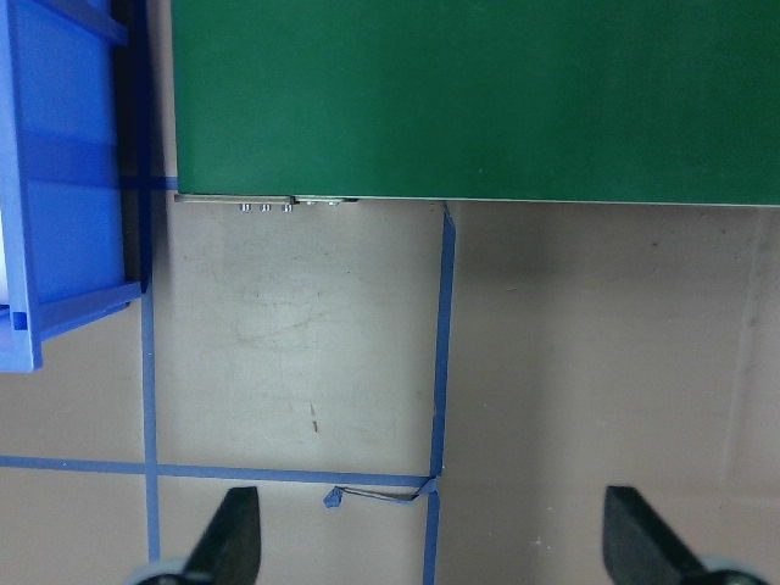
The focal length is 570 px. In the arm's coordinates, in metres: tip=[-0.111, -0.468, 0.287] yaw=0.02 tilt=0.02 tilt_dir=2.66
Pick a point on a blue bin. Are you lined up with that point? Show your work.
Blue bin: pixel (63, 280)
Going straight down, the gripper lands at: (417, 327)
Offset right in the image ≈ -0.229 m
Offset up in the image ≈ 0.050 m
Image right, in the arm's axes = (cos(yaw), sin(yaw)) = (cos(0.02), sin(0.02)) = (1.000, 0.020)
Image up, in the arm's axes = (-sin(yaw), cos(yaw)) = (-0.020, 1.000)
Move = offset right * image right + offset up * image up = -0.229 * (1.000, 0.020) + 0.050 * (-0.020, 1.000) = (-0.230, 0.045) m
Goal = tip + move = (-0.111, -0.468) + (-0.230, 0.045) = (-0.341, -0.423) m
Distance to move = sqrt((-0.230)^2 + 0.045^2) = 0.234 m
Lined up (within 0.02 m)? 0.234 >= 0.02, so no
